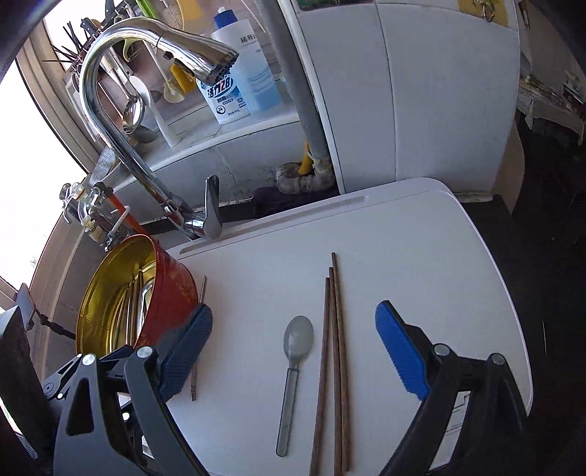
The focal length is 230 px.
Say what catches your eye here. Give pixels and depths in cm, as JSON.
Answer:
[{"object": "board", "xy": [421, 256], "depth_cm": 23.4}, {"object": "tin", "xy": [172, 278], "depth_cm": 26.2}, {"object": "grey spoon", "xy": [298, 337], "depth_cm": 22.8}]

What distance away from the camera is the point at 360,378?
0.599ft

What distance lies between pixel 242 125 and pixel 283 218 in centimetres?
18.6

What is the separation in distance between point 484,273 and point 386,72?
0.257m

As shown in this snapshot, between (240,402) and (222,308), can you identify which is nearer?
(240,402)

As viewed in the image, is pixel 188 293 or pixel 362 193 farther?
pixel 362 193

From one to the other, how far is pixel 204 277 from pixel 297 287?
0.149m

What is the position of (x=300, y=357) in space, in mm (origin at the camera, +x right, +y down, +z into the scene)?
(5, 119, 214)

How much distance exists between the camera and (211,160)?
1.296 ft

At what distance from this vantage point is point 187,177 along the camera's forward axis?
1.423 feet

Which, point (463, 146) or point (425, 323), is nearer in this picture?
point (425, 323)

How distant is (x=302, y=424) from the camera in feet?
0.556

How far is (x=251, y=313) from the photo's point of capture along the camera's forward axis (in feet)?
0.862

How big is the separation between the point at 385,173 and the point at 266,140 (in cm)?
20.4

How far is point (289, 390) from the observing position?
0.194m

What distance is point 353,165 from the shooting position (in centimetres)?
31.2

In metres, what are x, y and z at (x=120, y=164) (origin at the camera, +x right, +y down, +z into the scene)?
(-0.456, -0.205, 0.426)

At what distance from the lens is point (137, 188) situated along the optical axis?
0.466 metres
